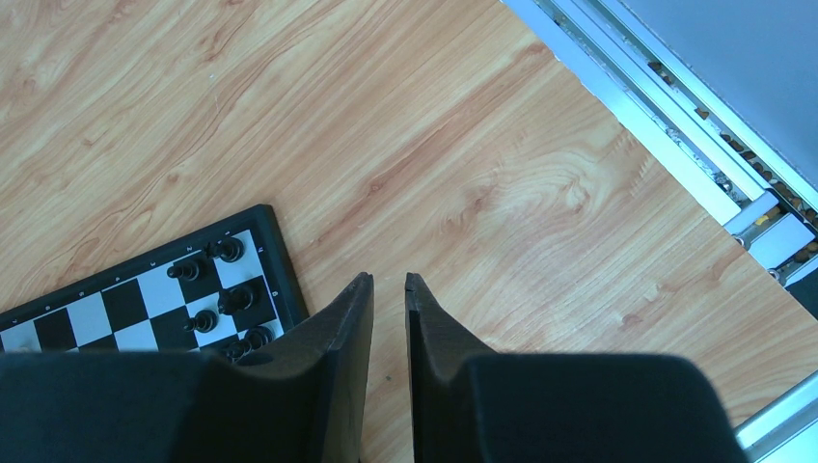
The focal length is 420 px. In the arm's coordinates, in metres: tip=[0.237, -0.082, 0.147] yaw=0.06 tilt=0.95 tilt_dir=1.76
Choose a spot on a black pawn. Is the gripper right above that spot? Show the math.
Black pawn: at (182, 270)
Where the gripper would land: (432, 272)
Gap right in the picture ≈ -0.164 m
Gap up in the picture ≈ 0.001 m
Picture right, in the arm's axes = (cos(yaw), sin(yaw)) = (cos(0.06), sin(0.06)) = (0.998, 0.060)
Picture up, in the arm's axes = (-sin(yaw), cos(yaw)) = (-0.060, 0.998)
Move = gap right × picture right + gap up × picture up = -0.164 × (0.998, 0.060) + 0.001 × (-0.060, 0.998) = (-0.164, -0.009) m
Target = tip + move = (0.237, -0.082) + (-0.164, -0.009) = (0.073, -0.091) m
Distance to move = √((-0.164)² + (-0.009)²) = 0.164 m
Lined up (within 0.02 m)? 0.164 ≥ 0.02, so no
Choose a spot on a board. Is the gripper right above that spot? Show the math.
Board: at (123, 311)
Where the gripper would land: (432, 272)
Gap right in the picture ≈ -0.223 m
Gap up in the picture ≈ -0.030 m
Picture right, in the arm's axes = (cos(yaw), sin(yaw)) = (cos(0.06), sin(0.06)) = (0.998, 0.060)
Picture up, in the arm's axes = (-sin(yaw), cos(yaw)) = (-0.060, 0.998)
Move = gap right × picture right + gap up × picture up = -0.223 × (0.998, 0.060) + (-0.030) × (-0.060, 0.998) = (-0.221, -0.043) m
Target = tip + move = (0.237, -0.082) + (-0.221, -0.043) = (0.016, -0.125) m
Distance to move = √((-0.221)² + (-0.043)²) = 0.225 m
Lined up (within 0.02 m)? 0.225 ≥ 0.02, so no
